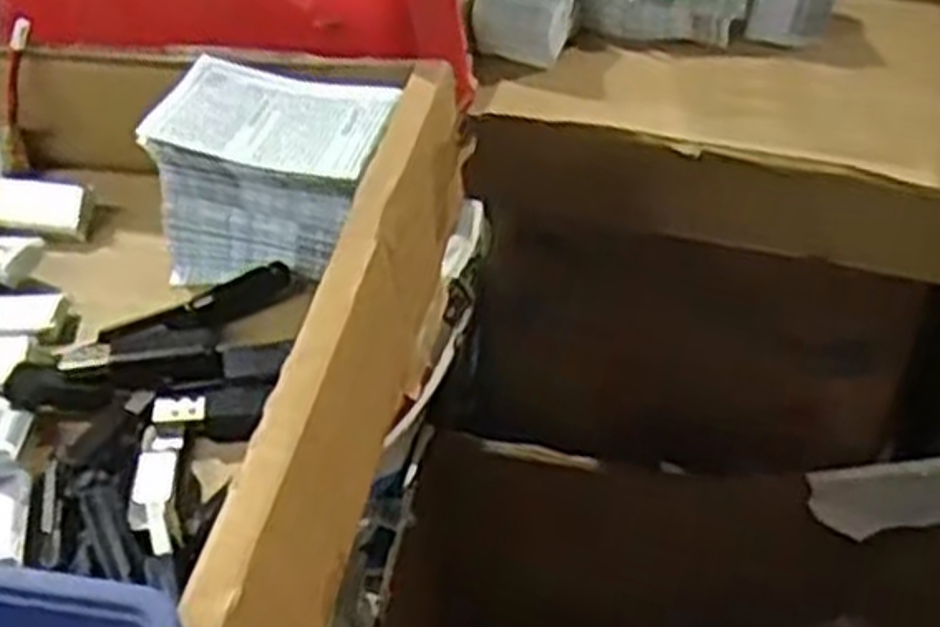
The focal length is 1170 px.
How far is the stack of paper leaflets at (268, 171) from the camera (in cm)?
39.1
